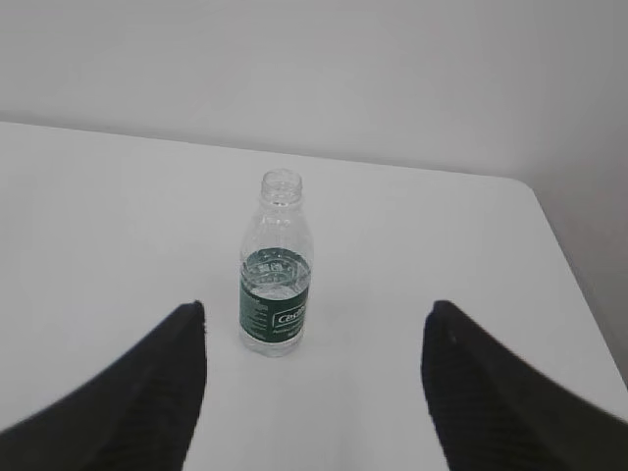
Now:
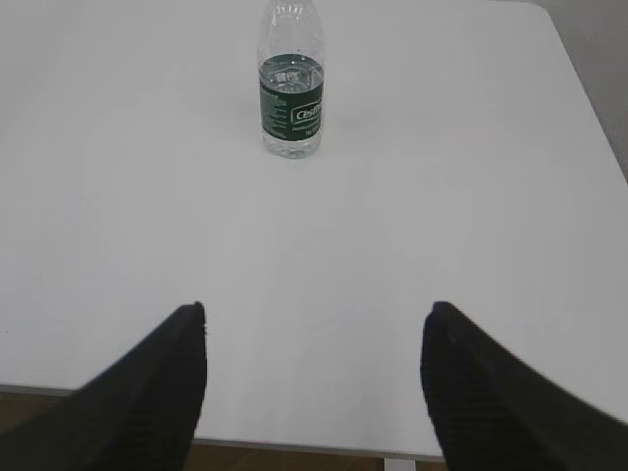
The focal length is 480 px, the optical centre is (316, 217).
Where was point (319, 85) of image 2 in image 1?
[304, 290]
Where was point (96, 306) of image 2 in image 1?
out of view
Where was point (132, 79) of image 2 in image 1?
[106, 253]
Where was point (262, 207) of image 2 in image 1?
[232, 426]
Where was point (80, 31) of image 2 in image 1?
[59, 194]
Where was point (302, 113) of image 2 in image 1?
[285, 317]
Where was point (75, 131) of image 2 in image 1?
[30, 318]
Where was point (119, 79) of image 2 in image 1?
[91, 252]
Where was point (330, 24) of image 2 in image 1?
[317, 194]
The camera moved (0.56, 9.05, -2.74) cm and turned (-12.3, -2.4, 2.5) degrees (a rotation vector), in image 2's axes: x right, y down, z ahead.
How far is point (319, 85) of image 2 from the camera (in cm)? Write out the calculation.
Match in image 1: (304, 290)
Lens distortion: small
Corrected for the turn = (304, 290) rotated by (12.3, 2.4, -2.5) degrees = (325, 186)
Parallax in y = 186 - 85 = 101 px
Pixels from centre = 186 - 217 = -31 px
Depth = (focal length * move down - pixels from centre * move ahead) / parallax = (480 * 9.05 - (-31) * (-2.74)) / 101 = (4344 - 84.94) / 101 = 4259.06 / 101 = 42.2 cm
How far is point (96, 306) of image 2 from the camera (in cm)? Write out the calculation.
Match in image 1: out of view, so can't triangulate
Depth by eye: about 36.5 cm
